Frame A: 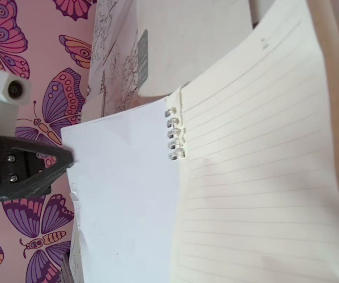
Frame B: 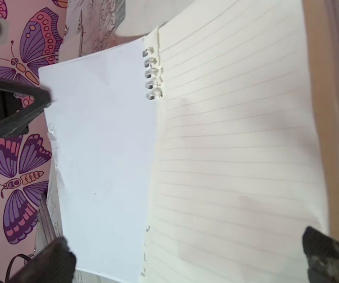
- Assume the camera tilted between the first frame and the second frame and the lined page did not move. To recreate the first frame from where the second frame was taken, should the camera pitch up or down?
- Up.
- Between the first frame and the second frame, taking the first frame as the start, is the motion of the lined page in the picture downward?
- No.
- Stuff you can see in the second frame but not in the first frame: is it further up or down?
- Down.
